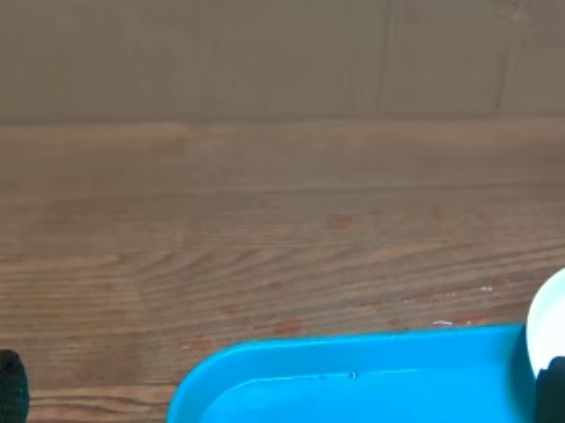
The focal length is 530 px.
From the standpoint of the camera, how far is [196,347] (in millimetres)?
320

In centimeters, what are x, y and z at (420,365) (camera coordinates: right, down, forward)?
(7.9, 8.7, 30.4)

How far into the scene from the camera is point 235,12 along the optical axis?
558 millimetres

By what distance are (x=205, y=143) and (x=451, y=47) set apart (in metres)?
0.298

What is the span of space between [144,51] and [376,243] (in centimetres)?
34.3

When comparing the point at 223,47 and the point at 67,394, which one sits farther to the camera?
the point at 223,47

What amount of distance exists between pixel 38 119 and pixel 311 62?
1.058 ft

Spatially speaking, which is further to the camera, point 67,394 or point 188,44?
point 188,44

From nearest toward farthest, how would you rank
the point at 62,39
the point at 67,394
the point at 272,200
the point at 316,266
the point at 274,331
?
the point at 67,394 < the point at 274,331 < the point at 316,266 < the point at 272,200 < the point at 62,39

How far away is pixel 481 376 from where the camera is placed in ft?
0.981

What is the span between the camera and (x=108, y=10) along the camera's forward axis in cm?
55.0

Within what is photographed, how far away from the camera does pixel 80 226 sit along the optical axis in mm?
428

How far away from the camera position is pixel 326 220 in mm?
438

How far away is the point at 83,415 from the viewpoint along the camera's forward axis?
27.9cm

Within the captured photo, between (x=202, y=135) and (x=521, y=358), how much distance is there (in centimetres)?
39.1

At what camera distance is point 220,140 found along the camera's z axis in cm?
57.0

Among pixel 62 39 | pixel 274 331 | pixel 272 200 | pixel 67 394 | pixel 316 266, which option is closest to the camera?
pixel 67 394

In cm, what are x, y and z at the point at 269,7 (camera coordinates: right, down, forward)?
(-1.4, -21.9, 55.8)

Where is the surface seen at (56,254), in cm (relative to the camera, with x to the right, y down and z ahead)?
(-17.0, 3.2, 39.6)

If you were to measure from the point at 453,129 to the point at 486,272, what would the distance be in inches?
10.24

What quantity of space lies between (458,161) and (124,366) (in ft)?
1.228

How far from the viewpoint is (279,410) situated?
0.916 feet

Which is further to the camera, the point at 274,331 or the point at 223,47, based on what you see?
the point at 223,47
